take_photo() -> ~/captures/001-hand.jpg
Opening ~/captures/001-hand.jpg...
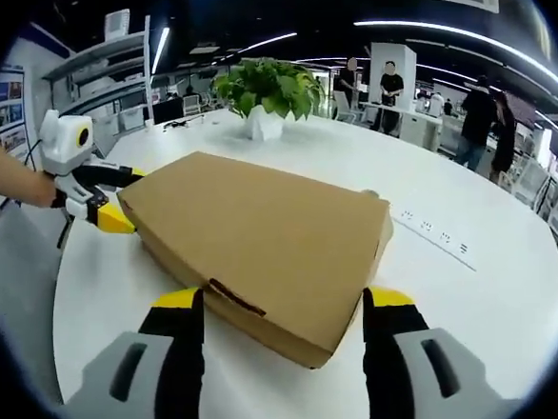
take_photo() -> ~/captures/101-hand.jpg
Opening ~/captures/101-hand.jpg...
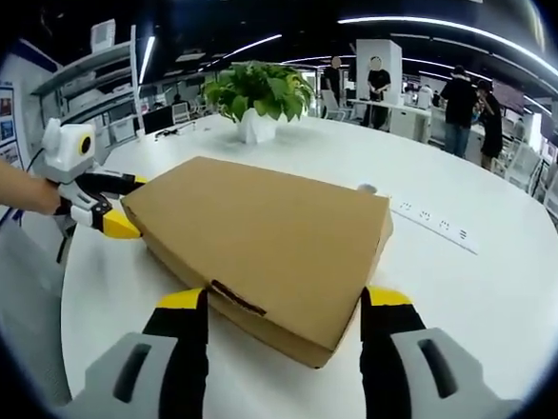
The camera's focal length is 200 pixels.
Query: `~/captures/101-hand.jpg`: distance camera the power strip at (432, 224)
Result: 26.6 cm
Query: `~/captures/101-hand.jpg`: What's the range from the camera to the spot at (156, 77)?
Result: 445.0 cm
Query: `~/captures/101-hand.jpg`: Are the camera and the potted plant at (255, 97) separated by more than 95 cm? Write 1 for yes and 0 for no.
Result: 0
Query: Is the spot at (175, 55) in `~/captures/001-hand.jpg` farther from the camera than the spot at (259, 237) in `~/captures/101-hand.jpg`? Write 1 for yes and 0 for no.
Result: 1
